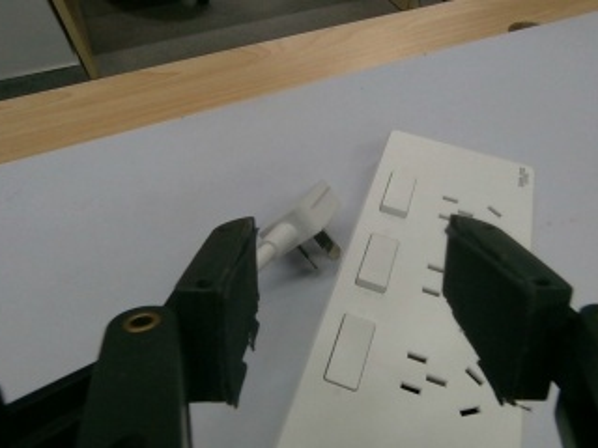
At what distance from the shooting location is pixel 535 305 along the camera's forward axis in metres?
0.07

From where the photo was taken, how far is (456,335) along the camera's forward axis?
170mm

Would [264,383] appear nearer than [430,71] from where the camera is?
Yes

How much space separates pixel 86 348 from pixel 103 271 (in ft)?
0.13

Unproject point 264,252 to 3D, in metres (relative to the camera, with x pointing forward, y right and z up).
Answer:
(0.173, -0.015, -0.012)

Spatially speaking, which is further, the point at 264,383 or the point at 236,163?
the point at 236,163

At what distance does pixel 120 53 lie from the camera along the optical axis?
1368mm

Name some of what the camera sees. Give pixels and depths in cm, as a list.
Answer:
- white flat-pin plug [311, 232]: 18.8 cm

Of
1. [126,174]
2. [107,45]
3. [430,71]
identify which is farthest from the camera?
[107,45]

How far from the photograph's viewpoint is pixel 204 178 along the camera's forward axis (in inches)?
9.84

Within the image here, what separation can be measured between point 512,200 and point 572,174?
0.08 m

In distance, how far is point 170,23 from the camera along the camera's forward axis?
4.843 ft

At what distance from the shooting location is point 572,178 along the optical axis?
254 millimetres

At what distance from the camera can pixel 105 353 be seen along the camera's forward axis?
6.2cm

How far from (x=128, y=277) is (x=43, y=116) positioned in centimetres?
18.1

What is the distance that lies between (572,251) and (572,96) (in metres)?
0.15

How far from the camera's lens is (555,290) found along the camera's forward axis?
0.07m

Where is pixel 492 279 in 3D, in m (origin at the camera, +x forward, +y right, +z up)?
(0.080, 0.039, -0.011)
